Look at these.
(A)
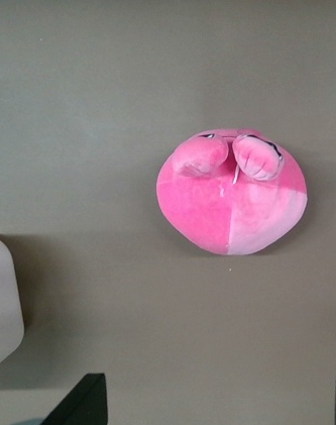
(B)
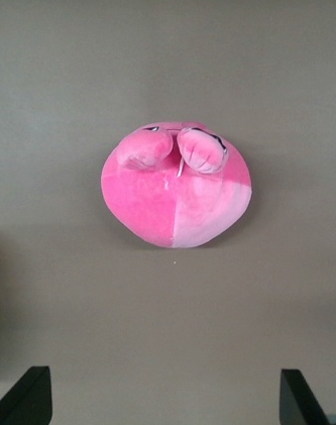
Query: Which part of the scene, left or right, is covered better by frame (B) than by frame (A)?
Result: right
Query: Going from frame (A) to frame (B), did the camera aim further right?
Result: yes
